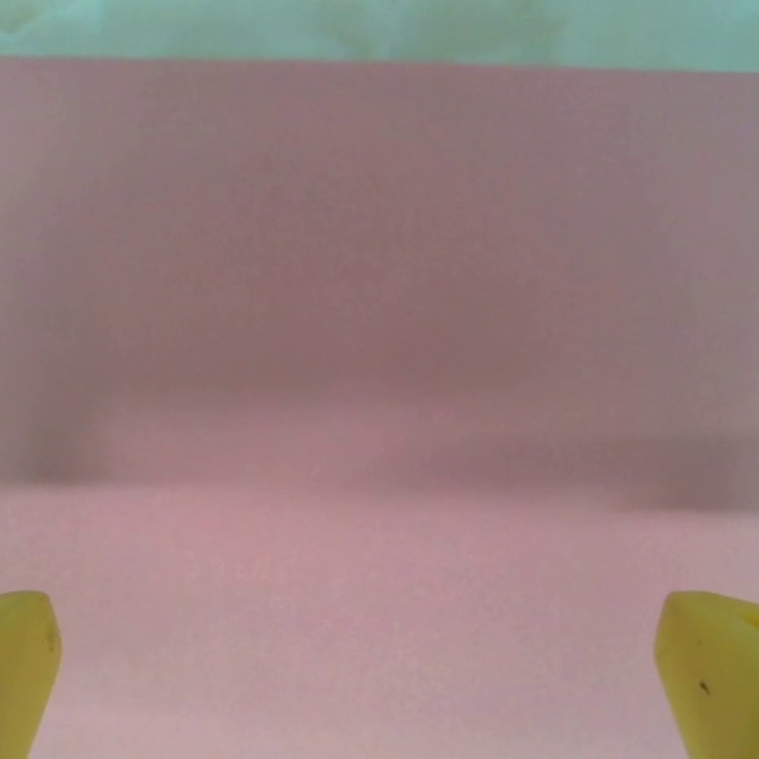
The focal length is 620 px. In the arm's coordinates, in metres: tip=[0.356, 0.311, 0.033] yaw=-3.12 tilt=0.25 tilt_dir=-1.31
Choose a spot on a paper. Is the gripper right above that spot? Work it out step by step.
Paper: pixel (354, 396)
Where the gripper would land: (365, 548)
Offset right in the image ~ -0.001 m
Offset up in the image ~ 0.029 m
Image right, in the arm's axes = (cos(yaw), sin(yaw)) = (cos(-3.12), sin(-3.12)) = (-1.000, -0.022)
Image up, in the arm's axes = (-sin(yaw), cos(yaw)) = (0.022, -1.000)
Move = offset right * image right + offset up * image up = -0.001 * (-1.000, -0.022) + 0.029 * (0.022, -1.000) = (0.002, -0.029) m
Goal = tip + move = (0.356, 0.311) + (0.002, -0.029) = (0.358, 0.282) m
Length of the move = sqrt(0.002**2 + (-0.029)**2) = 0.029 m
Lined up (within 0.02 m)? 0.029 >= 0.02, so no
